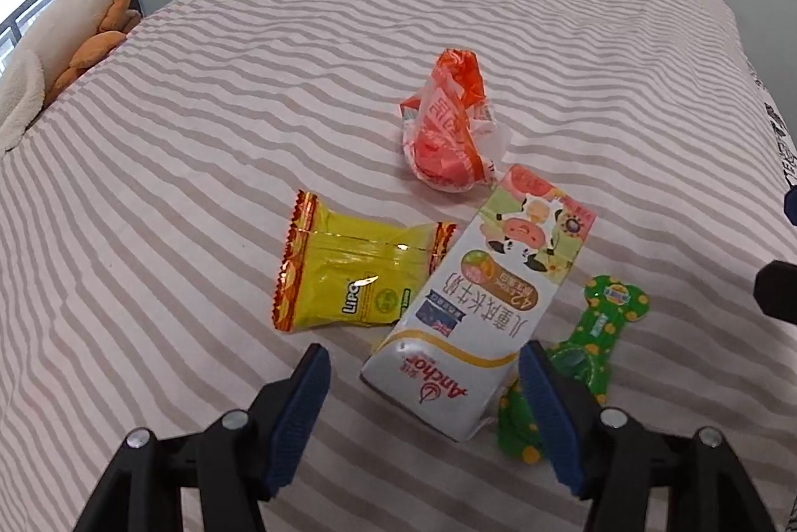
What's the depth of the milk carton in this frame?
(a) 0.06 metres
(b) 0.01 metres
(c) 0.03 metres
(d) 0.13 metres
d
Tell me the distance from the viewpoint to the yellow packet.
(a) 0.27 metres
(b) 0.16 metres
b
Looking at the picture, what's the actual width of the milk carton? (Unit: m) No need to be exact.
0.05 metres
